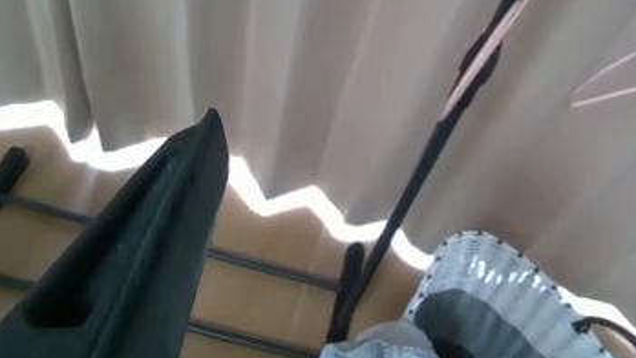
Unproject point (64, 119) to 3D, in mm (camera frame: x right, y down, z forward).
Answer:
(-505, -122, 1283)

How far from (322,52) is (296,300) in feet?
1.717

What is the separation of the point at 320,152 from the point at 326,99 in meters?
0.163

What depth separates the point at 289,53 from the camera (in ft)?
3.320

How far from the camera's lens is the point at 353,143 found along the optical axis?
119.2cm

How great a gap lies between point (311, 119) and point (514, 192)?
43.7 centimetres

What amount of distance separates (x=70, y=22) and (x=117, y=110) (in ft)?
0.724

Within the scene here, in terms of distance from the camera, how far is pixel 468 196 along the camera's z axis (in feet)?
4.041

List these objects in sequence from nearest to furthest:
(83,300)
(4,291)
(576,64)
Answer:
(83,300) → (576,64) → (4,291)

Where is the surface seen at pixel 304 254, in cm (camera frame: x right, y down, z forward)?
(-2.3, 16.3, 130.1)

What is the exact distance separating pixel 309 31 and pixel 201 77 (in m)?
0.244

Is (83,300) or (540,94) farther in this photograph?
(540,94)

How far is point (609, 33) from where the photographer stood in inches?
33.02

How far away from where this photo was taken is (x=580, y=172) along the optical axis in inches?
42.44

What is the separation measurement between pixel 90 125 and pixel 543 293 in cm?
95.9

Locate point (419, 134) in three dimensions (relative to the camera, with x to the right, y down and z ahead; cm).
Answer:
(19.5, -8.5, 111.0)

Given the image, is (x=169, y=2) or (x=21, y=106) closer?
(x=169, y=2)

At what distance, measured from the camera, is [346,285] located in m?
1.270

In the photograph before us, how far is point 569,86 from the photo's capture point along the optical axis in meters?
0.933

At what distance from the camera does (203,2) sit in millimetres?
974

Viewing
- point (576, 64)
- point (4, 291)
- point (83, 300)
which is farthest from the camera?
point (4, 291)

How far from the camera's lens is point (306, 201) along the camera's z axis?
1362mm

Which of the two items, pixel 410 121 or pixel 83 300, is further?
pixel 410 121
